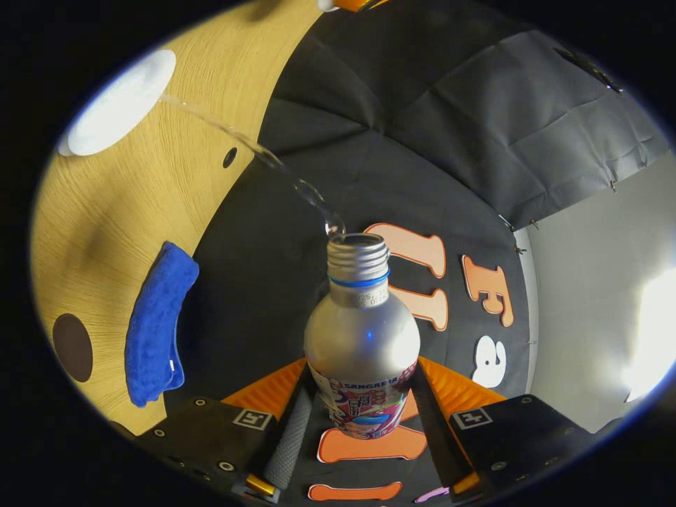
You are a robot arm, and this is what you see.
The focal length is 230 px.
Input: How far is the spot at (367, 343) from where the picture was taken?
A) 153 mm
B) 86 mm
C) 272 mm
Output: B
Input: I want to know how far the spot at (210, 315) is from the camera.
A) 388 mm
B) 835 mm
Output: A
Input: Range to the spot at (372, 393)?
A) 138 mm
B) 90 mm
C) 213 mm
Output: B
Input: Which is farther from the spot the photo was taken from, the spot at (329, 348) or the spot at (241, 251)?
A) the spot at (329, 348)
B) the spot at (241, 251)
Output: B
